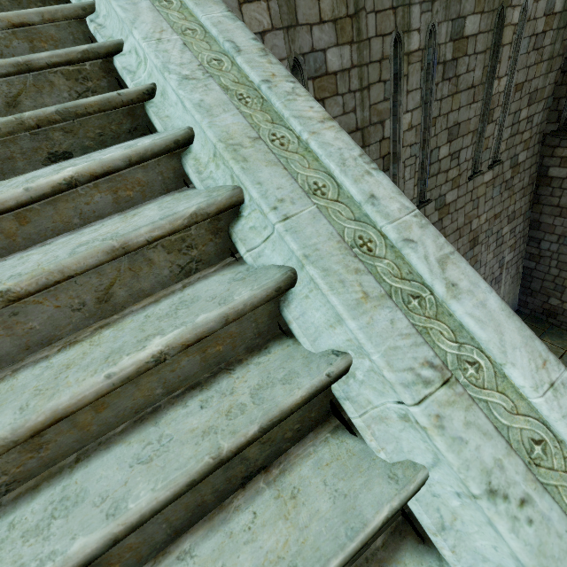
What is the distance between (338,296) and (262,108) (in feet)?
3.09

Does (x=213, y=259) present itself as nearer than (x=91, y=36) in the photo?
Yes

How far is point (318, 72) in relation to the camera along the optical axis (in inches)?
179

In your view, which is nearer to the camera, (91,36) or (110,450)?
(110,450)

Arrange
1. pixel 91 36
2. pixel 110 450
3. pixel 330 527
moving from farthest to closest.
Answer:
1. pixel 91 36
2. pixel 110 450
3. pixel 330 527

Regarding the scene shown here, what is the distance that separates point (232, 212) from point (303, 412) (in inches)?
31.6

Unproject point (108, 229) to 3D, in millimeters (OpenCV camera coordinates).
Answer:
(-661, -202, 1070)

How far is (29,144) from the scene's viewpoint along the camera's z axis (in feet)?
4.02

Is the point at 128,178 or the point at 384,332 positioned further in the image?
the point at 128,178

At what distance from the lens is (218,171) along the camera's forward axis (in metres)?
1.21

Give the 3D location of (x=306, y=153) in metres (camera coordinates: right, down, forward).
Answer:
(0.10, -0.55, 1.20)

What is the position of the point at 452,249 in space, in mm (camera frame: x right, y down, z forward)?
(627, -127, 1054)

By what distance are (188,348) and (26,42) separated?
192cm

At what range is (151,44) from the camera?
4.23 feet

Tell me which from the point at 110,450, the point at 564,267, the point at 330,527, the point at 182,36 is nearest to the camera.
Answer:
the point at 330,527

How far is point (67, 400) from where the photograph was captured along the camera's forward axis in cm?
80

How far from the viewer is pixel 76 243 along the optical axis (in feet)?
3.38

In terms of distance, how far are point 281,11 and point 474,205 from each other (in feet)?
24.9

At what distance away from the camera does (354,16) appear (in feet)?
14.7

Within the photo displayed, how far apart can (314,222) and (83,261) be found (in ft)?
2.60

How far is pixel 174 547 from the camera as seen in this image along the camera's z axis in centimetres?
84

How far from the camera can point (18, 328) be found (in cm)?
94

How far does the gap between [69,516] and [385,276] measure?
116 centimetres
